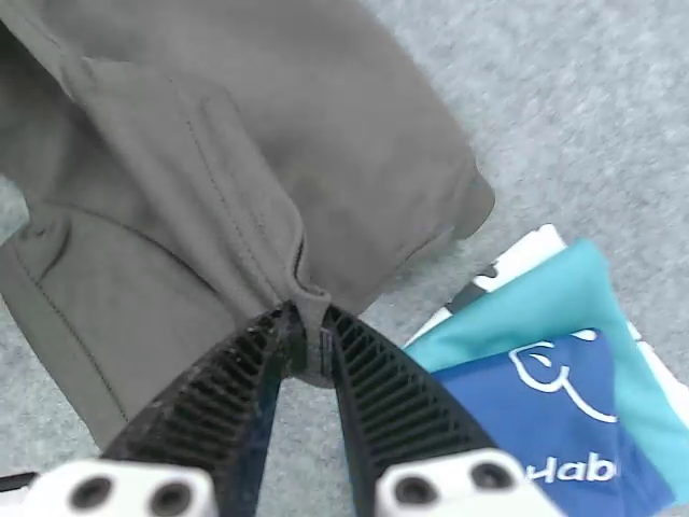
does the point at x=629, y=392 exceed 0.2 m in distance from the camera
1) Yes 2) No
1
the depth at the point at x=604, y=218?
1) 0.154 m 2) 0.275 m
2
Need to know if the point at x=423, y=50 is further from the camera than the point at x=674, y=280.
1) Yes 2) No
2
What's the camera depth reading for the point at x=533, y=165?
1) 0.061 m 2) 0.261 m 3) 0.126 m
2
